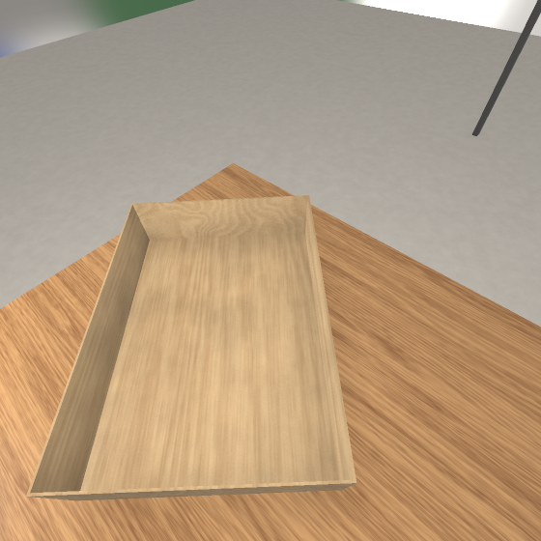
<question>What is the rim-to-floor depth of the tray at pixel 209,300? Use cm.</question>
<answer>5.4</answer>
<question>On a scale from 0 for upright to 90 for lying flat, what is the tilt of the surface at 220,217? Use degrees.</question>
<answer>0</answer>
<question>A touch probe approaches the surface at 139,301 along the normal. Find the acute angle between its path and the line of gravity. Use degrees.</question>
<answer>0</answer>
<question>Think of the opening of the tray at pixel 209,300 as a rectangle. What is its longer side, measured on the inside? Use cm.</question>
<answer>24.9</answer>
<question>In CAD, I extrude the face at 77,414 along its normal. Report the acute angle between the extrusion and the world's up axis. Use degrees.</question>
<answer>90</answer>
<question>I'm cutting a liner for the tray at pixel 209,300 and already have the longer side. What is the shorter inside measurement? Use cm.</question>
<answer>18.4</answer>
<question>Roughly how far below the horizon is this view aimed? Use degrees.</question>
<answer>52</answer>
